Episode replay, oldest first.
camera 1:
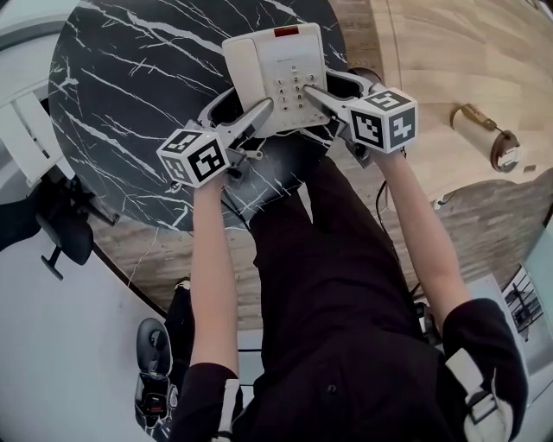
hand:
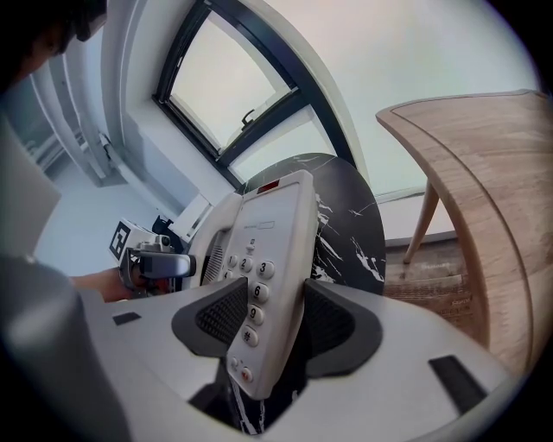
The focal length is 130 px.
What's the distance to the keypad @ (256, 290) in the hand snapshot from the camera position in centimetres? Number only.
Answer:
10.5
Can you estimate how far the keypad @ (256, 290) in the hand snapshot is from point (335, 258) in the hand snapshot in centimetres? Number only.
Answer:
8.1
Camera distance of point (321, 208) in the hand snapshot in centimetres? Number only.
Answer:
17.9
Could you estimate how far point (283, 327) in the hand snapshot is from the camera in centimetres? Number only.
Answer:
7.8
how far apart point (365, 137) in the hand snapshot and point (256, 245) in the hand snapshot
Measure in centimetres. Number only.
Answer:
82.3
